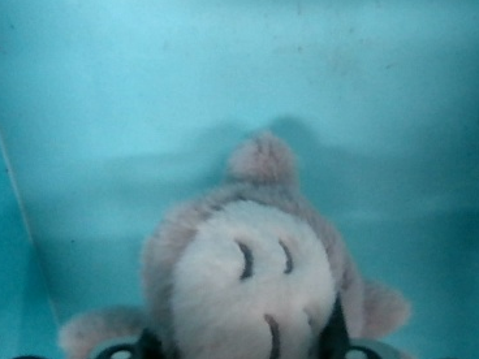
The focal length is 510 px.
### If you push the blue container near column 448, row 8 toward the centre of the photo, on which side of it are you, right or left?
right

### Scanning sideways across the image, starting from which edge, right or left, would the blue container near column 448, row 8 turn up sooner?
right

